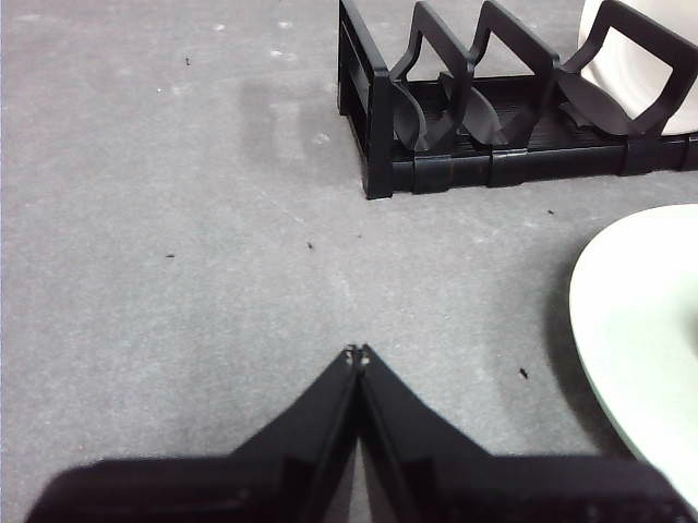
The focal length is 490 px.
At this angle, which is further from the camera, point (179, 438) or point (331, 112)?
point (331, 112)

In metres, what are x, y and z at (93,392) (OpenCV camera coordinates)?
(-0.108, 0.053, 0.203)

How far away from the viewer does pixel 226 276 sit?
0.251m

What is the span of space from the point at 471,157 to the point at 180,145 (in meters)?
0.192

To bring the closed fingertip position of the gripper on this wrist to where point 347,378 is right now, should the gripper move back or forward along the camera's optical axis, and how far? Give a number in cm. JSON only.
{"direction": "back", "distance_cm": 2.4}

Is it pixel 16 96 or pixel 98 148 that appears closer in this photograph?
pixel 98 148

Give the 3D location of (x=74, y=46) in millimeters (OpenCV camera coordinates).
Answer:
(-253, -194, 445)

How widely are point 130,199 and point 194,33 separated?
0.262 meters

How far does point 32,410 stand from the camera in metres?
0.197

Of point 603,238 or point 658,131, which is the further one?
point 658,131

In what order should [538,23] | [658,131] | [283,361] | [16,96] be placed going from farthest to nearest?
[538,23]
[16,96]
[658,131]
[283,361]

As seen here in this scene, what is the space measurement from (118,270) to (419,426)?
21.2 centimetres

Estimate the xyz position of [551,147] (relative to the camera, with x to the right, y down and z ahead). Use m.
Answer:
(0.123, -0.073, 0.316)

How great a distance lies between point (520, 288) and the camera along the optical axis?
254 millimetres

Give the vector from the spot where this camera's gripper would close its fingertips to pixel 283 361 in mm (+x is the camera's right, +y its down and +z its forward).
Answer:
(-32, 17, 84)

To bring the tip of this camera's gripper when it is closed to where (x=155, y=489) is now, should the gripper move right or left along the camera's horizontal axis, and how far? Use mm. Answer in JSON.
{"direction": "left", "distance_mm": 21}

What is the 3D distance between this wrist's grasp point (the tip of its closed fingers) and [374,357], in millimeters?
13

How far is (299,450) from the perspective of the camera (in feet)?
0.262

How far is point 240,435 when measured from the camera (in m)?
0.193

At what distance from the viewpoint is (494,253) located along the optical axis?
0.891 feet

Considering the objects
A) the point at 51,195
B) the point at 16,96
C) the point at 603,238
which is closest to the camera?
the point at 603,238

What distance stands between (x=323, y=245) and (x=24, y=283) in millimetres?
148

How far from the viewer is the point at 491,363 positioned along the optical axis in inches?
8.70

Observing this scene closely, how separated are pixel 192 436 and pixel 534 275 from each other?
182mm

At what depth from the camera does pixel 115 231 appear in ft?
0.893

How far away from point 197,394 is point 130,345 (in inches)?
1.66

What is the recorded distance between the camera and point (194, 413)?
0.199 m
